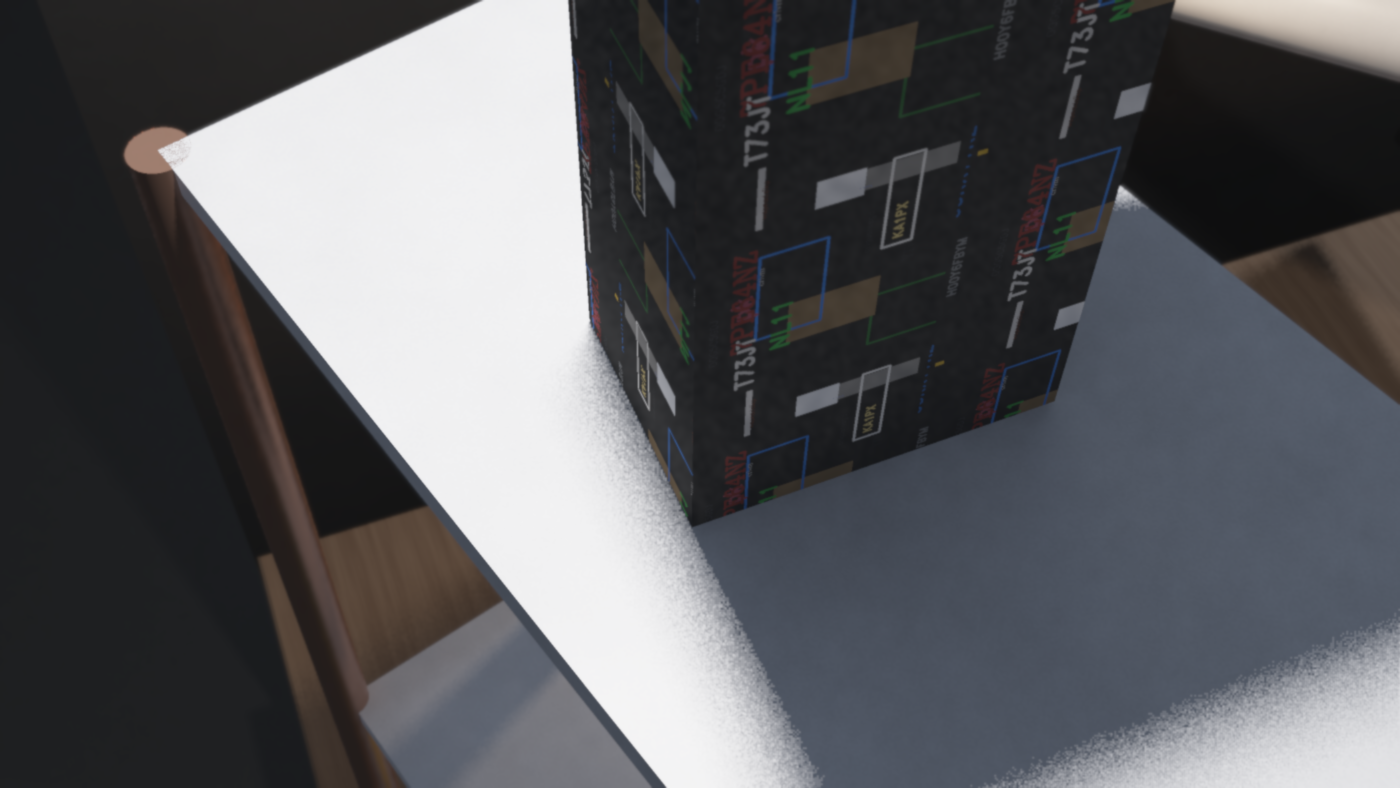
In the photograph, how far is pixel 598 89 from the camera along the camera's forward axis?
30.0cm

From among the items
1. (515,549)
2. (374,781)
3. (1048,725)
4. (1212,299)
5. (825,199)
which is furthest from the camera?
(374,781)

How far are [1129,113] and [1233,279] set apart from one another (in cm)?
10.7

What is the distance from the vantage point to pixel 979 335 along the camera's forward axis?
32.8 centimetres

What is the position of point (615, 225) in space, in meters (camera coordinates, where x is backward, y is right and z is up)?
(-0.321, -0.017, 0.033)

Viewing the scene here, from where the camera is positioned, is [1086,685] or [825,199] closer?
[825,199]

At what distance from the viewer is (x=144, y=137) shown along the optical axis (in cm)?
40.9

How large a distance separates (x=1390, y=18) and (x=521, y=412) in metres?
0.42

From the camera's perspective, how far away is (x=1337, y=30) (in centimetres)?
63.4

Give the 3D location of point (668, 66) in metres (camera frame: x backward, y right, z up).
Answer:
(-0.254, -0.005, 0.051)

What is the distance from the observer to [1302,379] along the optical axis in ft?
1.20

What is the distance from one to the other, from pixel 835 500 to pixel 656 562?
41mm

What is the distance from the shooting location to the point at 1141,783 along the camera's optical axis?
307 millimetres

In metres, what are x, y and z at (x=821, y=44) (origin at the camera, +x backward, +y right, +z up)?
(-0.247, 0.018, 0.053)

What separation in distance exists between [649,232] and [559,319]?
0.08 meters

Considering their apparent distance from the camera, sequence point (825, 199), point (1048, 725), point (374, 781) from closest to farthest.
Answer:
point (825, 199)
point (1048, 725)
point (374, 781)

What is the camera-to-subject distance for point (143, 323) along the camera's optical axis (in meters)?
1.93

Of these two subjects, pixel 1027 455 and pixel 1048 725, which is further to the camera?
pixel 1027 455

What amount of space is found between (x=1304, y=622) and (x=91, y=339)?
179.6cm

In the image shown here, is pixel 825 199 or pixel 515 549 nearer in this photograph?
pixel 825 199

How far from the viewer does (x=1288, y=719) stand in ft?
1.03

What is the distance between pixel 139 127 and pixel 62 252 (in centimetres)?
124.2

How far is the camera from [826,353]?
0.31m
